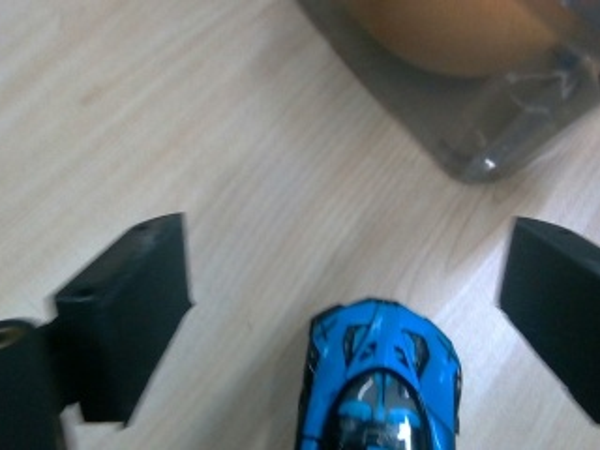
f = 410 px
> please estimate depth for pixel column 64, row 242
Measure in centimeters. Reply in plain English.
In camera coordinates, pixel column 64, row 242 has a depth of 21.5 centimeters.
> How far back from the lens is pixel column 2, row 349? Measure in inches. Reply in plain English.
From where the picture was taken, pixel column 2, row 349 is about 2.4 inches away.
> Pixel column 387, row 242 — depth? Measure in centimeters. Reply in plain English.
Pixel column 387, row 242 is at a depth of 21.4 centimeters.
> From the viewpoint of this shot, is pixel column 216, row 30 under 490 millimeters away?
Yes.
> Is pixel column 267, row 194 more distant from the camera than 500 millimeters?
No.
